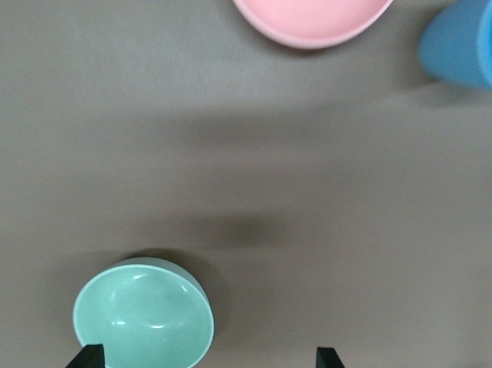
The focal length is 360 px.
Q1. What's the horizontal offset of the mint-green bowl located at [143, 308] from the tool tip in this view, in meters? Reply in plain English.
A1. The side-to-side move that centers the gripper on the mint-green bowl located at [143, 308] is 0.091 meters left.

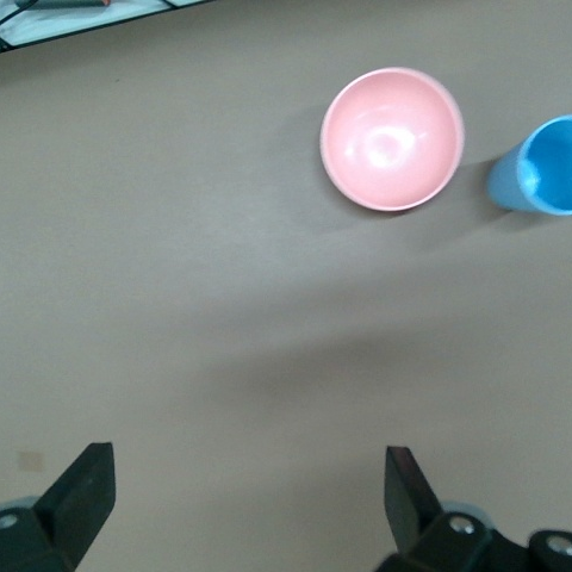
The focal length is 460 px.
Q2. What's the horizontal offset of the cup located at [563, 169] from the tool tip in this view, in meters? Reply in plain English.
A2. The side-to-side move that centers the gripper on the cup located at [563, 169] is 0.287 meters right.

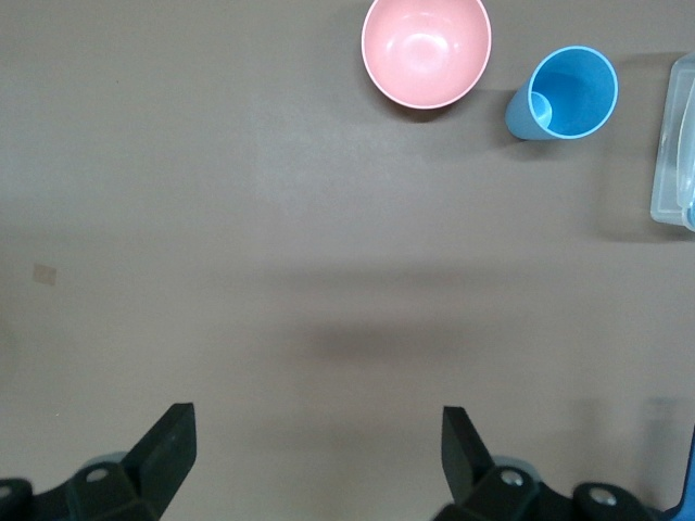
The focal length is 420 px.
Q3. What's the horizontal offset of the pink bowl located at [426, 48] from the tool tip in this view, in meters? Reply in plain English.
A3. The side-to-side move that centers the gripper on the pink bowl located at [426, 48] is 0.100 meters right.

